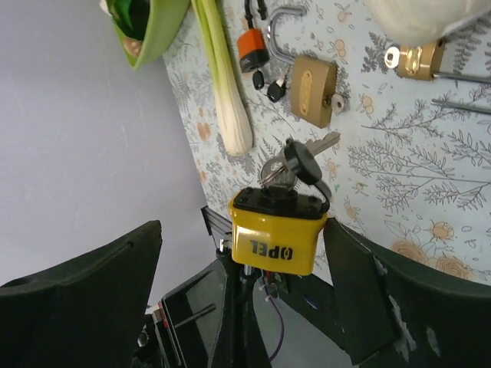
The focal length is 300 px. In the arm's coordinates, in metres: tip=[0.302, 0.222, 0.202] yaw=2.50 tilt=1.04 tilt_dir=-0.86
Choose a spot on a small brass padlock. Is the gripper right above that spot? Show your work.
Small brass padlock: pixel (312, 87)
Where the gripper would land: (457, 132)
Offset right in the image ~ -0.138 m
Offset up in the image ~ -0.008 m, ignoring height (the point only appears above the landing spot because of the viewpoint)
Image right, in the arm's axes = (cos(yaw), sin(yaw)) = (cos(2.50), sin(2.50)) = (-0.801, 0.598)
Image up, in the arm's axes = (-sin(yaw), cos(yaw)) = (-0.598, -0.801)
Move = offset right * image right + offset up * image up = -0.138 * (-0.801, 0.598) + (-0.008) * (-0.598, -0.801) = (0.115, -0.076) m
New position = tip + move = (0.302, 0.222) + (0.115, -0.076) = (0.417, 0.146) m
Distance to move = sqrt(0.115**2 + (-0.076)**2) = 0.138 m
Lined up (within 0.02 m)? 0.138 >= 0.02, so no
